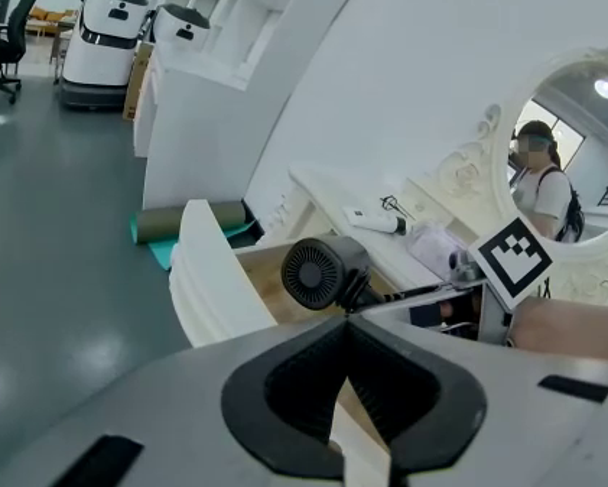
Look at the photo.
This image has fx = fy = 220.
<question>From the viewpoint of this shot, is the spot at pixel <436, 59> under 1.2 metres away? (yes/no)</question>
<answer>yes</answer>
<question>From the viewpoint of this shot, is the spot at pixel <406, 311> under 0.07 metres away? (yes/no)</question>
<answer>no</answer>
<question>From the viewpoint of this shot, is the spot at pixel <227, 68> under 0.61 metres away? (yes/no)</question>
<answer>no</answer>
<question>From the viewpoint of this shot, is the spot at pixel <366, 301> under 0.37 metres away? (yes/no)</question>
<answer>yes</answer>
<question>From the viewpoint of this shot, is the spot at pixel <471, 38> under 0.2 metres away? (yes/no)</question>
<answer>no</answer>
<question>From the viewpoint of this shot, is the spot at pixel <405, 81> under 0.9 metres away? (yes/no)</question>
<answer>yes</answer>
